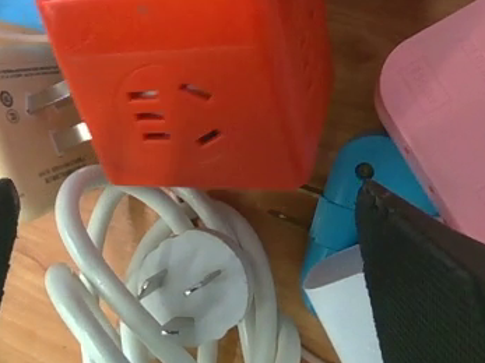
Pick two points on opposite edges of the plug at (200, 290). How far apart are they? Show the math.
Real span ≈ 3.2 cm
Opposite edges: (164, 240), (229, 330)
Span in pixels = sqrt((229 - 164)^2 + (330 - 240)^2) = 111 px
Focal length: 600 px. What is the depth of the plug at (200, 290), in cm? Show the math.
Distance = focal length * real span / span in pixels = 600 * 3.2 / 111 = 17.3 cm
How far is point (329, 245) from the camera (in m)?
0.186
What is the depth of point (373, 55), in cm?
19.3
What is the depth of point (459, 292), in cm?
8.6
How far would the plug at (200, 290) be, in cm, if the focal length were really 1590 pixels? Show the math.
Distance = focal length * real span / span in pixels = 1590 * 3.2 / 111 = 45.8 cm
